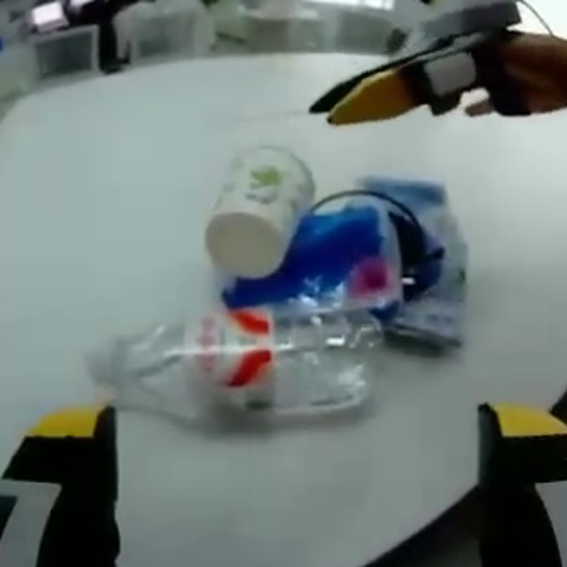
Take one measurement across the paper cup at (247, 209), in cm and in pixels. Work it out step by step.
Real size ≈ 5.4 cm
Endpoints: (218, 195), (292, 232)
Size in the image = √((292 - 218)² + (232 - 195)²) = 83 px
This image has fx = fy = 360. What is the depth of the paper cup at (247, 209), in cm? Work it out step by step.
Depth = focal length · real size / size in the image = 360 · 5.4 / 83 = 23.4 cm
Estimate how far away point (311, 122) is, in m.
0.570
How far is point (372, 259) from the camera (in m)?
0.250
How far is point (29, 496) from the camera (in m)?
0.136
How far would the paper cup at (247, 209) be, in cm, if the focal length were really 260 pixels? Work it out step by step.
Depth = focal length · real size / size in the image = 260 · 5.4 / 83 = 16.9 cm
